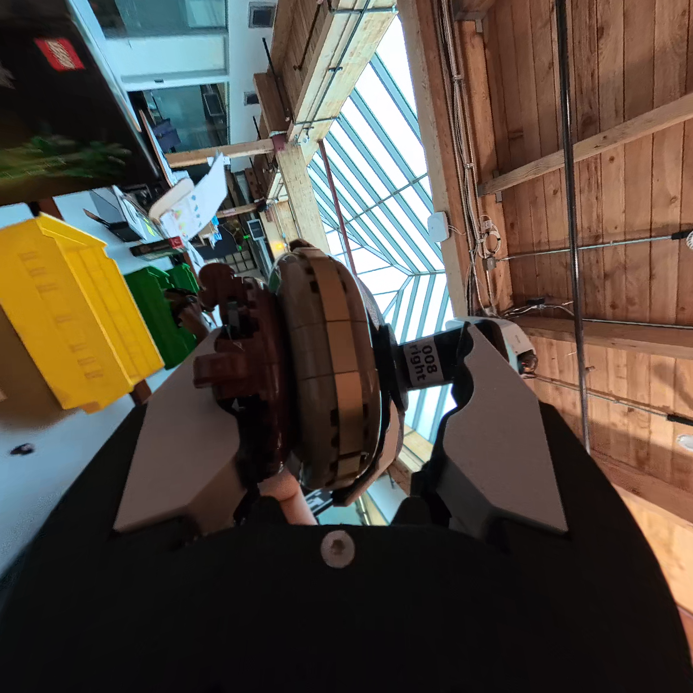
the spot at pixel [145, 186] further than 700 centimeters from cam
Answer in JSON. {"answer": false}
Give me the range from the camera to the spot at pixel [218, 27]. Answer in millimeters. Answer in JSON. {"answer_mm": 4656}
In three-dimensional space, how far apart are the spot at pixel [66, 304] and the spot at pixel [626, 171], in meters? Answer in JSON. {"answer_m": 2.776}
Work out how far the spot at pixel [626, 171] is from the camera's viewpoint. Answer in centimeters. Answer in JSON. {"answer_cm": 182.0}
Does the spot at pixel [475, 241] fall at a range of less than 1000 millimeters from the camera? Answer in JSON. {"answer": false}
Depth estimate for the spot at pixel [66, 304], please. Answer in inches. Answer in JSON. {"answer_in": 17.0}
